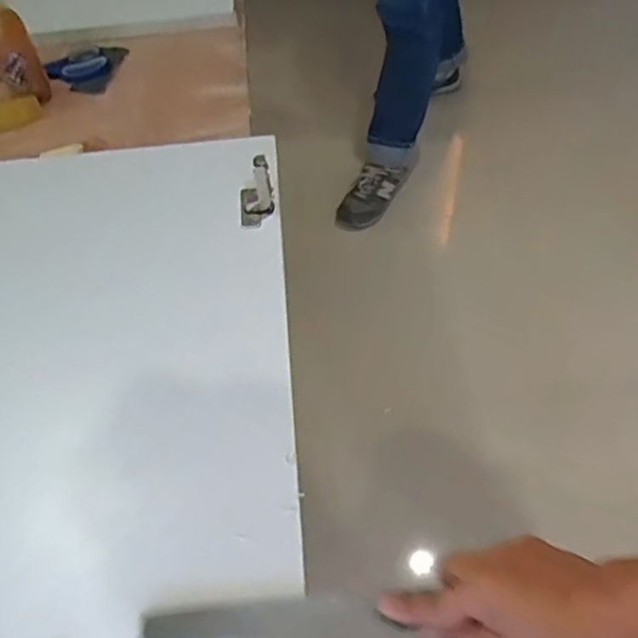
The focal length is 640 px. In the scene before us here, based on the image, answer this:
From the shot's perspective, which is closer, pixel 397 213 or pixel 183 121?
pixel 183 121

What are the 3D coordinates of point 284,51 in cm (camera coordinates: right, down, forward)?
(-11.4, -88.5, 210.9)

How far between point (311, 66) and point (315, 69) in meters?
0.014

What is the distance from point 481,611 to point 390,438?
851mm

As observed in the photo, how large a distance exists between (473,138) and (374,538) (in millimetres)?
1286

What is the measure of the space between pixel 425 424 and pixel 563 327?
69.3cm

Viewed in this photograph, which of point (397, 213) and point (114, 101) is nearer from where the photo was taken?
point (114, 101)

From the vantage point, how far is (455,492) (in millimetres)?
1259

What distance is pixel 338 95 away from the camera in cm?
209.0

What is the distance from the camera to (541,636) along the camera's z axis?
0.400m

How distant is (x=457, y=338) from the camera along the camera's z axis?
6.431 ft

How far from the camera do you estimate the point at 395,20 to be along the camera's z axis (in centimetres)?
154.6

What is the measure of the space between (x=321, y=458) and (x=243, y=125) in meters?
0.712

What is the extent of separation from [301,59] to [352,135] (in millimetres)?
316

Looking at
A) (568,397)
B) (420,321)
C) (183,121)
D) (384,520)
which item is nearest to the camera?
(183,121)

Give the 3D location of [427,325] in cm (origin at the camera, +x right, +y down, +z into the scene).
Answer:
(34.0, 2.0, 199.9)

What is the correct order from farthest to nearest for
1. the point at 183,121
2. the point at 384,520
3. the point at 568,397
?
the point at 568,397 → the point at 384,520 → the point at 183,121

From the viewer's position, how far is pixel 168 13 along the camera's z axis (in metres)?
1.219

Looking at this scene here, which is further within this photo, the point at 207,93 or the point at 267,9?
the point at 267,9

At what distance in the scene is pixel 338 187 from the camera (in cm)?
207.9

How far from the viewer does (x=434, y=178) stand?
2.029 m

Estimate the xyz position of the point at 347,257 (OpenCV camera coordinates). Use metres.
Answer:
(0.093, -0.200, 2.071)

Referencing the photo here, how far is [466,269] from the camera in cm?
197.2
